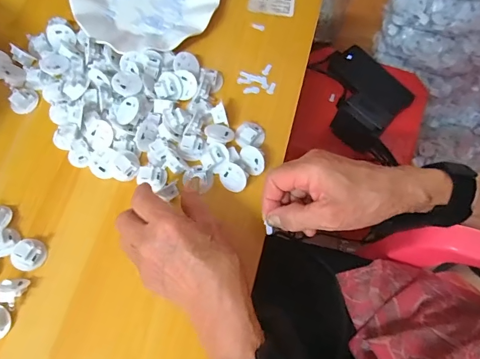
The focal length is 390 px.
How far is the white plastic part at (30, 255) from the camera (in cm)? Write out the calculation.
Endpoints: (9, 255), (47, 255)
Actual span ≈ 3.8 cm
Apparent span = 47 - 9 = 38 px
Distance from the camera = focal length · actual span / apparent span = 390 · 3.8 / 38 = 39.0 cm
